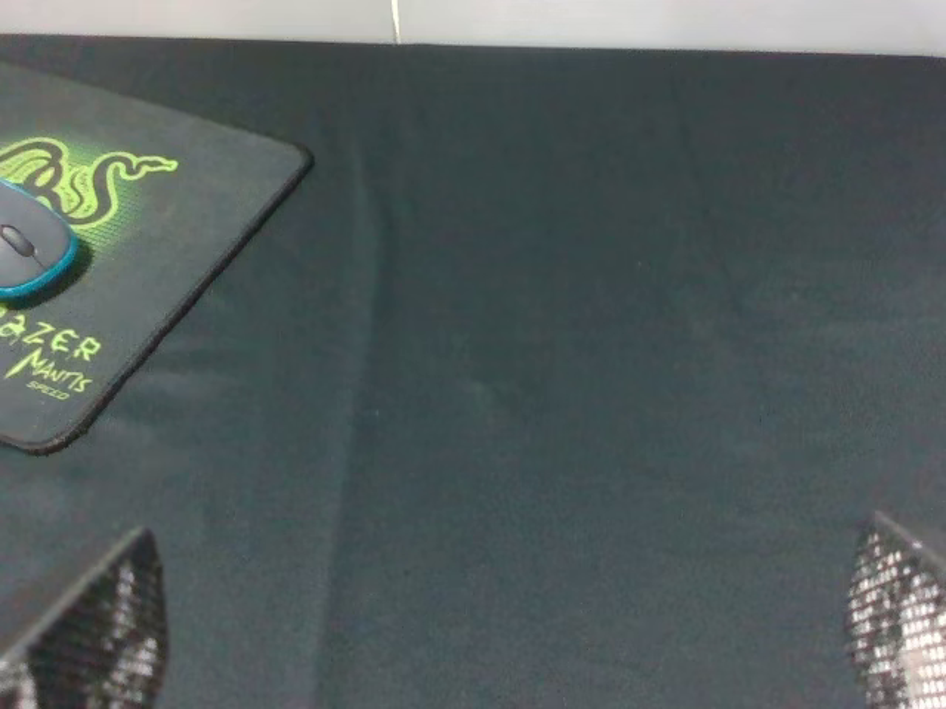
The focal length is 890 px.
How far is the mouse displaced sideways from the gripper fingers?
0.233m to the left

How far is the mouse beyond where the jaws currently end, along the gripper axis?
0.368m

